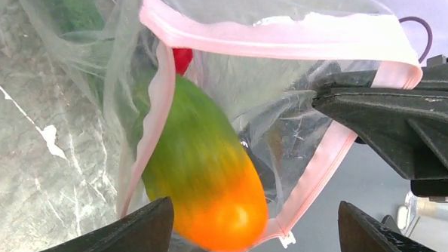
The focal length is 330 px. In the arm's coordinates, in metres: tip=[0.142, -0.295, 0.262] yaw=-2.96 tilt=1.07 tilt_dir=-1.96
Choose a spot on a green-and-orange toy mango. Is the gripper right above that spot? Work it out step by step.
Green-and-orange toy mango: pixel (200, 172)
Where the gripper would land: (230, 201)
Gap right in the image ≈ -0.011 m
Gap up in the image ≈ 0.014 m
Image right, in the arm's axes = (cos(yaw), sin(yaw)) = (cos(-2.96), sin(-2.96)) = (-0.984, -0.181)
Image up, in the arm's axes = (-sin(yaw), cos(yaw)) = (0.181, -0.984)
Move = gap right · image right + gap up · image up = -0.011 · (-0.984, -0.181) + 0.014 · (0.181, -0.984) = (0.013, -0.012) m
New position = tip + move = (0.142, -0.295) + (0.013, -0.012) = (0.155, -0.307) m
Distance to move = √(0.013² + (-0.012)²) = 0.018 m
Lined up (within 0.02 m)? 0.018 < 0.02, so yes
